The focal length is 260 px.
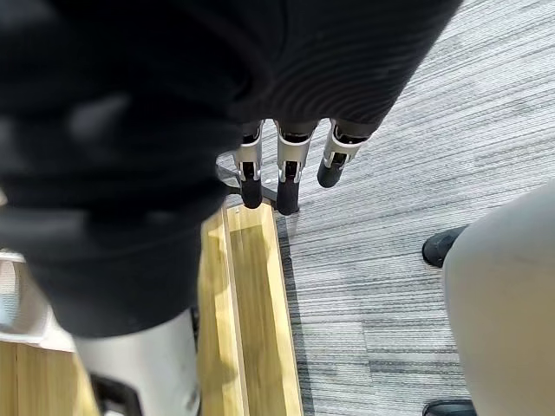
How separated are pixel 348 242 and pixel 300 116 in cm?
52.2

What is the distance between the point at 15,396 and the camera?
312mm

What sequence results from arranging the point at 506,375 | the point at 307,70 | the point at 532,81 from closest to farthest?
the point at 307,70 → the point at 506,375 → the point at 532,81

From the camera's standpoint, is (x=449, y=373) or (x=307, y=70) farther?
(x=449, y=373)

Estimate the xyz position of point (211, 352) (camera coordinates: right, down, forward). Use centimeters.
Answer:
(-8.7, 19.2, 37.4)

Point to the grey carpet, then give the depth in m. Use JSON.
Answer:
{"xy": [390, 217], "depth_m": 0.530}

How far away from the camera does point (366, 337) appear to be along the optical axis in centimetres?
53.2

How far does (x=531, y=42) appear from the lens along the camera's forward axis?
44.8 centimetres

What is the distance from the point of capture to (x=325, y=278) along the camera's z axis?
0.583 metres

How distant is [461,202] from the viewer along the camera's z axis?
0.476m

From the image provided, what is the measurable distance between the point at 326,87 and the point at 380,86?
0.014m

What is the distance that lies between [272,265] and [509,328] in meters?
0.423

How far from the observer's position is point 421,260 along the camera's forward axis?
0.499 m

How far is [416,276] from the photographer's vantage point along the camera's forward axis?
0.500 m

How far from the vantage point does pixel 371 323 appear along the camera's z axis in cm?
52.9

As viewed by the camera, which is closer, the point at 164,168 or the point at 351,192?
the point at 164,168

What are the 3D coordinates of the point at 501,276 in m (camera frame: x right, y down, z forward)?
(0.134, 0.033, 0.151)

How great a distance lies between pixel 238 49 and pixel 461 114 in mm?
600
